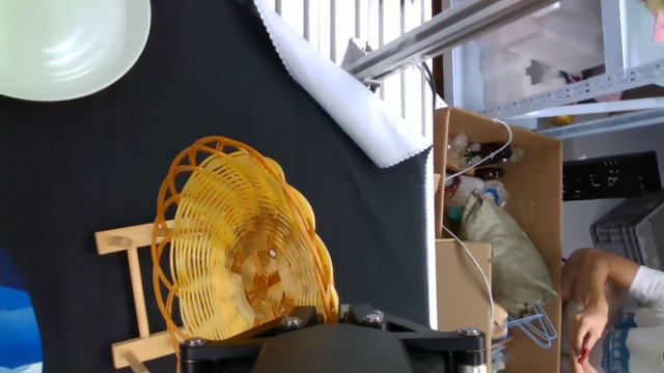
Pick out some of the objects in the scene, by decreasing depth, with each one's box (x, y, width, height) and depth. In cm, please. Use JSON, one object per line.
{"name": "black plastic crate", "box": [590, 191, 74, 78], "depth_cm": 233.5}
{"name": "metal shelf", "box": [538, 109, 126, 30], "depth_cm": 185.8}
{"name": "cardboard box", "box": [434, 108, 128, 265], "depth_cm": 185.2}
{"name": "green fabric bag", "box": [460, 193, 97, 124], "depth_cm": 159.5}
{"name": "metal shelf", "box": [510, 97, 154, 23], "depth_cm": 159.2}
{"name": "cardboard box", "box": [436, 239, 56, 96], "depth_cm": 132.4}
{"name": "metal shelf", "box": [479, 59, 185, 60], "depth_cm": 128.3}
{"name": "wooden rack", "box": [95, 223, 79, 150], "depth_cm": 44.5}

